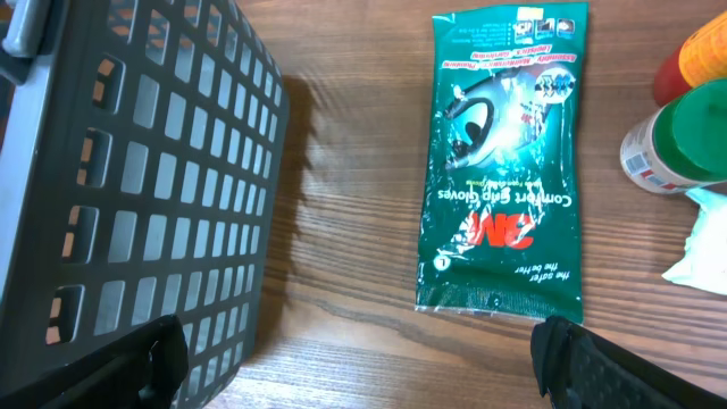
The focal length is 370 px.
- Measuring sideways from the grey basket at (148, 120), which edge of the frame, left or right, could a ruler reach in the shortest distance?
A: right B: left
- B
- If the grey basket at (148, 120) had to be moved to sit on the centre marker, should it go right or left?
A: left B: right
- B
